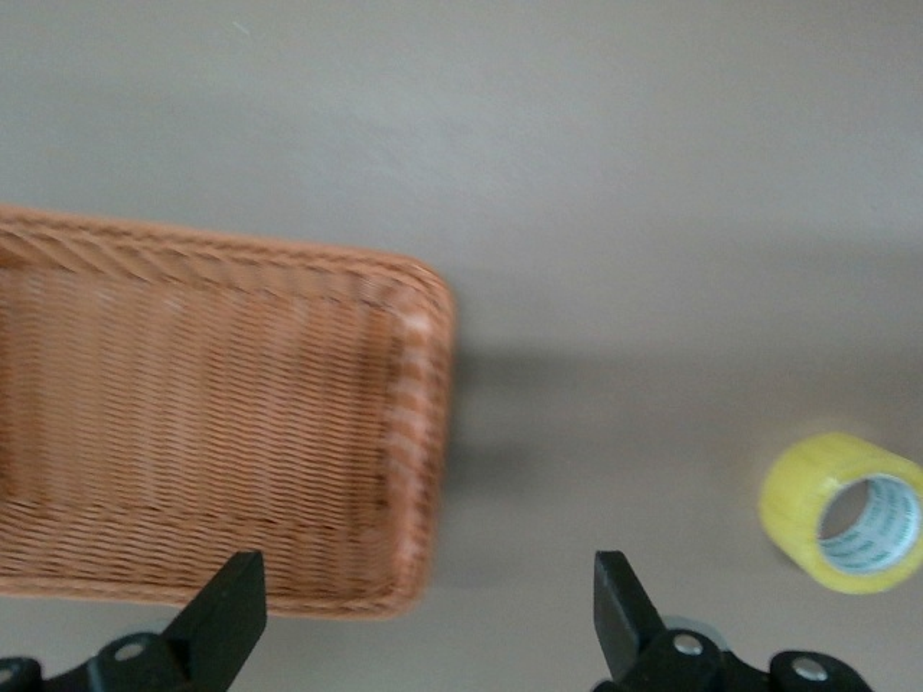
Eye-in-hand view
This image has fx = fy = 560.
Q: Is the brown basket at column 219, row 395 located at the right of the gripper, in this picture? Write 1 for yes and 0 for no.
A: 0
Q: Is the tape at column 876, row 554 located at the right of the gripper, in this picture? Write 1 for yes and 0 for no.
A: 1
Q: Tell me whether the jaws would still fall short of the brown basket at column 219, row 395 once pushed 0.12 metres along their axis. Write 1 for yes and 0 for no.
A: 1
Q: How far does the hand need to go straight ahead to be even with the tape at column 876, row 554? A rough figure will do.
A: About 0.25 metres along the axis.
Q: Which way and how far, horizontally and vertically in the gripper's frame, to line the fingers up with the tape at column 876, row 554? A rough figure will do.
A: Move 0.32 metres right and 0.11 metres down.
